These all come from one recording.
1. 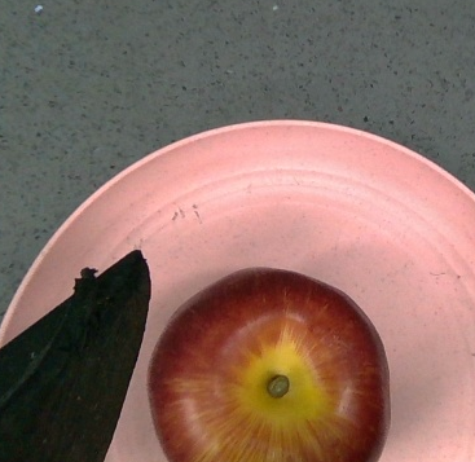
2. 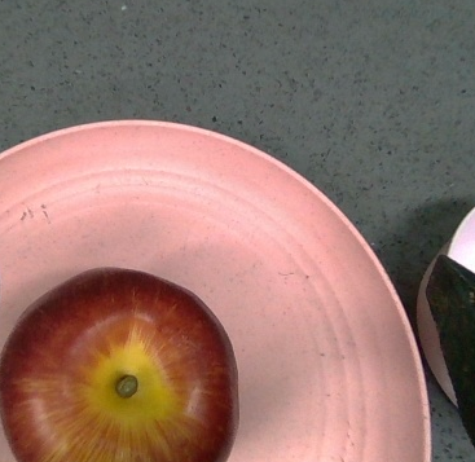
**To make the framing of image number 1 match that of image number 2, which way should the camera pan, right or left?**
right

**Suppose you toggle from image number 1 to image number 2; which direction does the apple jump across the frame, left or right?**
left

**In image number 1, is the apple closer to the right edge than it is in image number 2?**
yes

